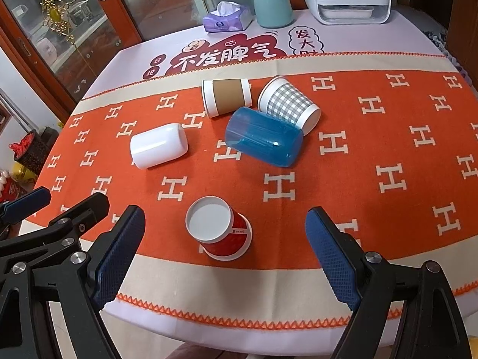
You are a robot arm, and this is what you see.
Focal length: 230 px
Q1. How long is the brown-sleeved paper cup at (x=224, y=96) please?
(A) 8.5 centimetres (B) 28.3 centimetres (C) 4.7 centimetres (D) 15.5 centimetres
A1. A

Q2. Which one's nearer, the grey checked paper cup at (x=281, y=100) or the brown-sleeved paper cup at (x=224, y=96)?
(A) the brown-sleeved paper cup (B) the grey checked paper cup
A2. B

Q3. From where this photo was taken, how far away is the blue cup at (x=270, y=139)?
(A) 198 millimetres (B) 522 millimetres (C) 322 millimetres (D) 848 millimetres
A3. C

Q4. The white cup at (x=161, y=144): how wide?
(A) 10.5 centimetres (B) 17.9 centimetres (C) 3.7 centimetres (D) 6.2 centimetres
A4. D

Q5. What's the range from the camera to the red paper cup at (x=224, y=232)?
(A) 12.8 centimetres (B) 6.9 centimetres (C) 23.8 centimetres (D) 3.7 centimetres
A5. C

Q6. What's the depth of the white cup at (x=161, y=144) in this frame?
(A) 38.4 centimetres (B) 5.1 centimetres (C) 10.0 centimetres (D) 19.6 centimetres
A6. A

